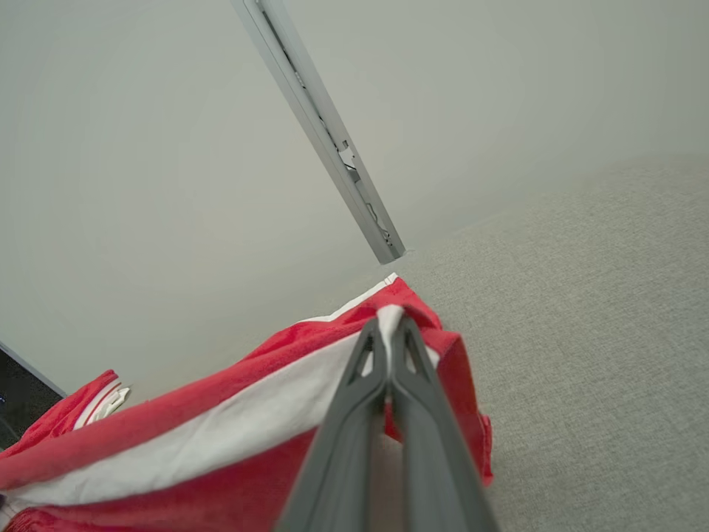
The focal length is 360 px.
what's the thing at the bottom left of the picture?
it's a piece of red and white striped cloth.
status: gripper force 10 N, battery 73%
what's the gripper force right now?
10 N
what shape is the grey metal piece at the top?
a long, straight narrow bar
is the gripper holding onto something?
yes, its jaws are pinching some cloth.
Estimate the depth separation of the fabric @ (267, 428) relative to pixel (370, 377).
1.6 inches
